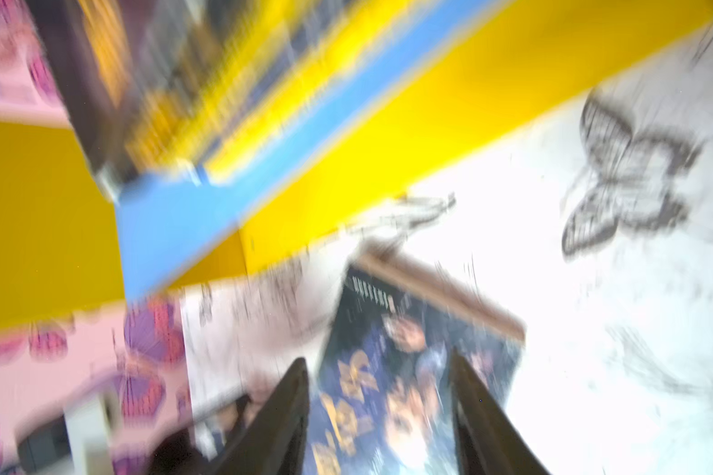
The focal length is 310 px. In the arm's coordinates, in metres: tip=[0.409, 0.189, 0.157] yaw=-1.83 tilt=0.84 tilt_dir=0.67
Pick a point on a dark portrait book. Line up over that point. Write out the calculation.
Dark portrait book: pixel (380, 430)
Spot straight below the gripper: (520, 280)
Error right in the picture: about -0.095 m
Error up in the picture: about -0.120 m
Picture right, in the arm's axes = (cos(yaw), sin(yaw)) = (cos(-1.83), sin(-1.83)) = (-0.256, -0.967)
Picture up, in the arm's axes = (-sin(yaw), cos(yaw)) = (0.967, -0.256)
Move = error right * picture right + error up * picture up = -0.095 * (-0.256, -0.967) + (-0.120) * (0.967, -0.256) = (-0.092, 0.123) m
New position = tip + move = (0.409, 0.189) + (-0.092, 0.123) = (0.317, 0.312) m
Distance to move = sqrt((-0.092)^2 + 0.123^2) = 0.154 m
Lined up to begin with (within 0.02 m)? 0.154 >= 0.02, so no
